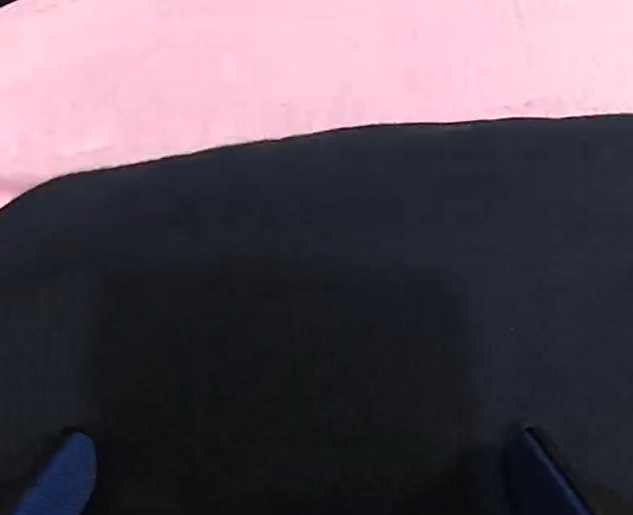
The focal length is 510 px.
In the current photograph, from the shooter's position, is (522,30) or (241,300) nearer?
(241,300)

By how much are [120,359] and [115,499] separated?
1.31 inches

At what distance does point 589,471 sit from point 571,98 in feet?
0.587

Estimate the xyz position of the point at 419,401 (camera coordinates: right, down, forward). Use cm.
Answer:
(2.5, 3.4, 11.5)

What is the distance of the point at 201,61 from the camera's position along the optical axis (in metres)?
0.205

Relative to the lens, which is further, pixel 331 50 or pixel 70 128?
pixel 331 50

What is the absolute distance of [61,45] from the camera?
207mm

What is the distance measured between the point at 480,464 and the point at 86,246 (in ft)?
0.370

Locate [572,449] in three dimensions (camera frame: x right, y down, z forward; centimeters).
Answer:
(6.7, 4.9, 11.3)

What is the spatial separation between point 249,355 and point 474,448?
0.058m

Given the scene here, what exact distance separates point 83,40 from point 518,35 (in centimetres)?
22.7

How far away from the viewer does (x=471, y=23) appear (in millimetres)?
247

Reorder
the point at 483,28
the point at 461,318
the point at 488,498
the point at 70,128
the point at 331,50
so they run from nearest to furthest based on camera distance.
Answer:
the point at 488,498 → the point at 461,318 → the point at 70,128 → the point at 331,50 → the point at 483,28

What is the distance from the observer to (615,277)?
13.8cm

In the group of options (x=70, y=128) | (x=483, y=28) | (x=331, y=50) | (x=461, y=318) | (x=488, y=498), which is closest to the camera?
(x=488, y=498)

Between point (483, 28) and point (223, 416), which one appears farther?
point (483, 28)

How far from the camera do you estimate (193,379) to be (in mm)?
113

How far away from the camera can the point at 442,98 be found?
0.669 feet

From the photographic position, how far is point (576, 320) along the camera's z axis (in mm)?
129

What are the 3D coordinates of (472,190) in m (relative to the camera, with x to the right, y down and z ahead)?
(0.047, -0.020, 0.146)

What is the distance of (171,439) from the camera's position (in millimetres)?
106

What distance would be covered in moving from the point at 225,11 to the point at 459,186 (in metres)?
0.156

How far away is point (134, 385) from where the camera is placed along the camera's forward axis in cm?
11.0
